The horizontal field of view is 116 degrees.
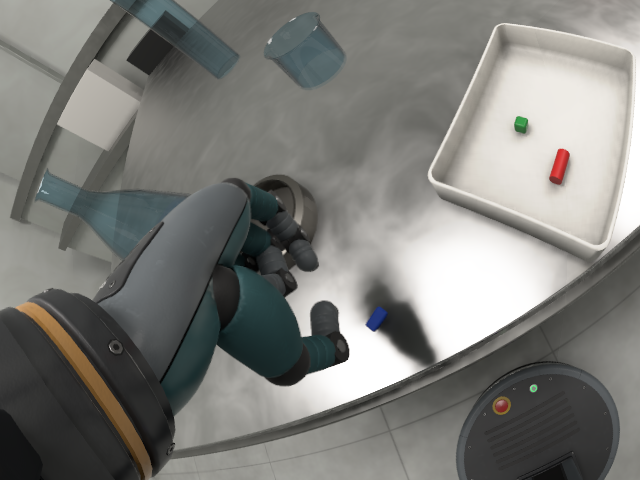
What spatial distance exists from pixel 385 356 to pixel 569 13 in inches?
14.90

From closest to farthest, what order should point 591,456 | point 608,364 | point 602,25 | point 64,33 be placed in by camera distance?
point 602,25 → point 591,456 → point 608,364 → point 64,33

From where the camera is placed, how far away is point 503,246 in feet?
0.617

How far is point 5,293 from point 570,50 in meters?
2.658

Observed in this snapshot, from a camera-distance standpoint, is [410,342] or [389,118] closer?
[410,342]

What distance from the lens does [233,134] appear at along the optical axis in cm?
43.4

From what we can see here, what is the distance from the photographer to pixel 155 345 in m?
0.067

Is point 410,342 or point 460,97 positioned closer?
point 410,342

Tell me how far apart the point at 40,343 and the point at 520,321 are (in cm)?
24.6

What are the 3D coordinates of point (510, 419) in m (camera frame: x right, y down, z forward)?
(0.464, 0.437, 0.583)

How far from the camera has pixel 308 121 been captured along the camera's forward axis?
344 millimetres

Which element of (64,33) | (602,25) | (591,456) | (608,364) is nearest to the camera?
(602,25)

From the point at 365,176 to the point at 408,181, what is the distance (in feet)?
0.138

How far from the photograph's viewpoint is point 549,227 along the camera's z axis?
0.148m

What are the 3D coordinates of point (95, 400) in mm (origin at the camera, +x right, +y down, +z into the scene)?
(-45, 32, 46)

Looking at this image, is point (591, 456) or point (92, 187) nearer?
point (591, 456)

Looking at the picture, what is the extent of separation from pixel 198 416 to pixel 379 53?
1.515 ft

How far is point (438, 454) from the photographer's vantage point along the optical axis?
816 millimetres

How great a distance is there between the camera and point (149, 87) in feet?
3.245

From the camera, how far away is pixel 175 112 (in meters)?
0.646

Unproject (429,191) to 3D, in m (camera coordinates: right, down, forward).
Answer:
(0.085, -0.038, 0.233)

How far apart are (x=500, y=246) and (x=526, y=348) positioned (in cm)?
85.5

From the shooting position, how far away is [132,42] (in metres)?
1.180
